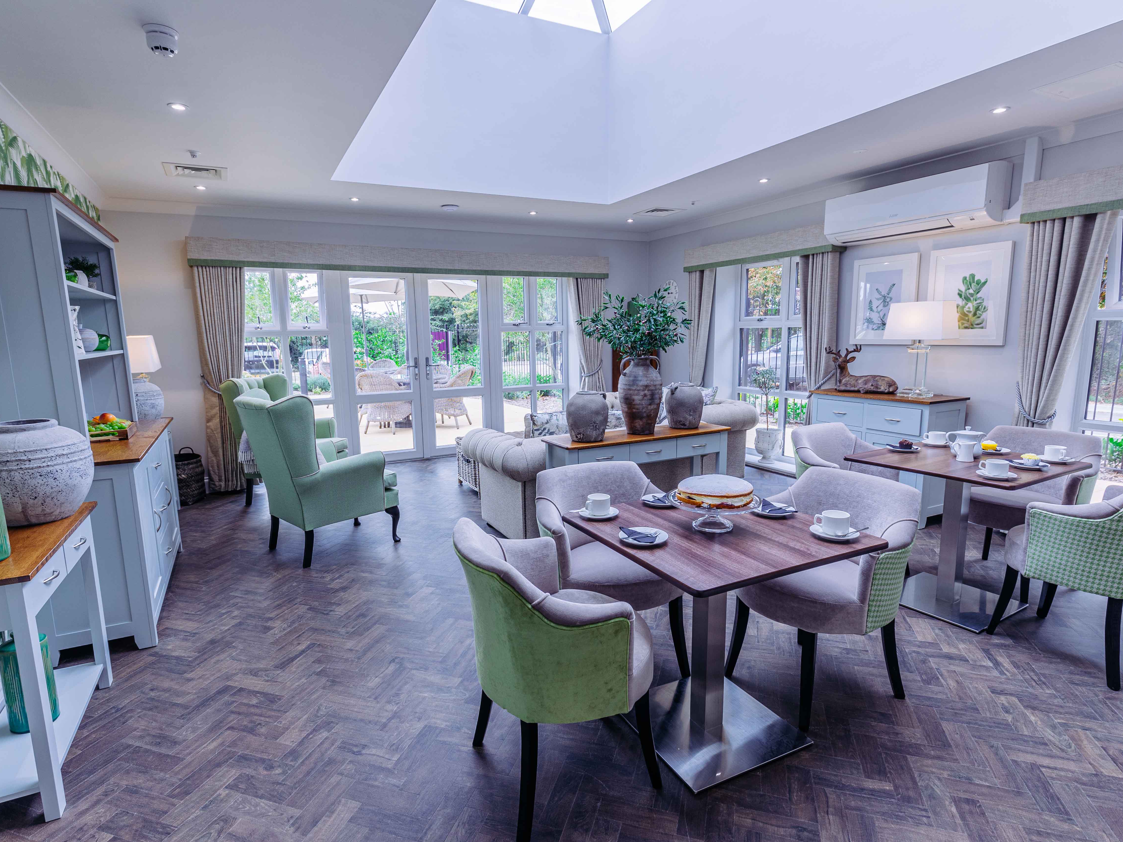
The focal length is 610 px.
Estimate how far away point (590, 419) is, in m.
3.555
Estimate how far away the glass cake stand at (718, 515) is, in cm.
223.6
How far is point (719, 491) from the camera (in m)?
2.217
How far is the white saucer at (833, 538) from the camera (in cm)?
207.0
